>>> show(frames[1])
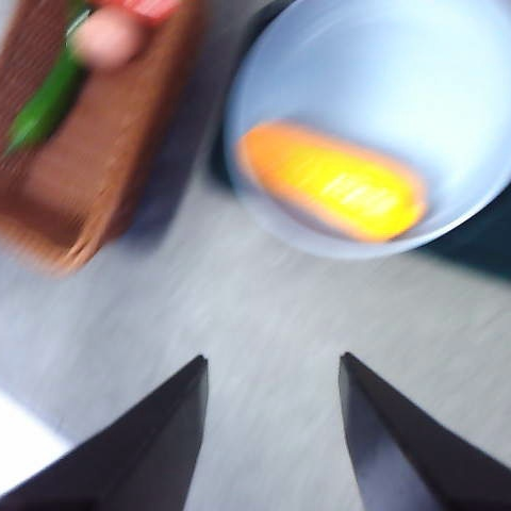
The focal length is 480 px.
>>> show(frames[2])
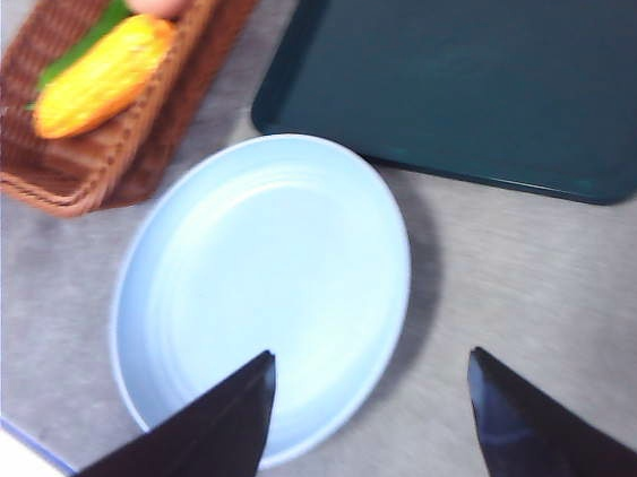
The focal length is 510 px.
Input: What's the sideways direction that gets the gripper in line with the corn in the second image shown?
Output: Left
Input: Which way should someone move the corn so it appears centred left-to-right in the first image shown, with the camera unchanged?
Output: Left
